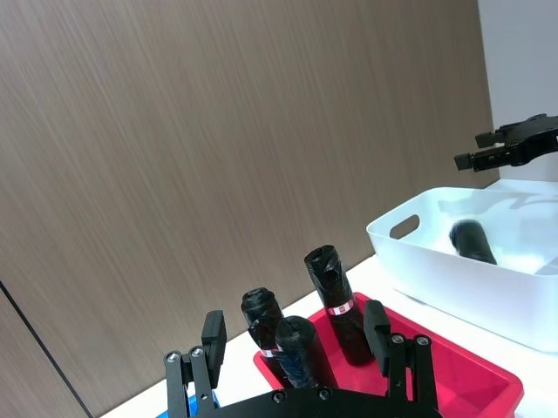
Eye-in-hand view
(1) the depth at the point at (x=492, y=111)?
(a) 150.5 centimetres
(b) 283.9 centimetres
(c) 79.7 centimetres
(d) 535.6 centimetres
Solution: (c) 79.7 centimetres
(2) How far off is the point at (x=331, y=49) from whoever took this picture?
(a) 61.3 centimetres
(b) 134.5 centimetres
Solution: (a) 61.3 centimetres
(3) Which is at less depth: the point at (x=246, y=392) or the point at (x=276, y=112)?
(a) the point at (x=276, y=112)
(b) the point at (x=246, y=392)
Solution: (b) the point at (x=246, y=392)
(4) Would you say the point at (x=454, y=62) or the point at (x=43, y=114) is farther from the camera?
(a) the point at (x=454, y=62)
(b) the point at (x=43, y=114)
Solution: (a) the point at (x=454, y=62)
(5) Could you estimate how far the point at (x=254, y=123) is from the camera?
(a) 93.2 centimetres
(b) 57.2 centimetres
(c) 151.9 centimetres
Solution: (b) 57.2 centimetres
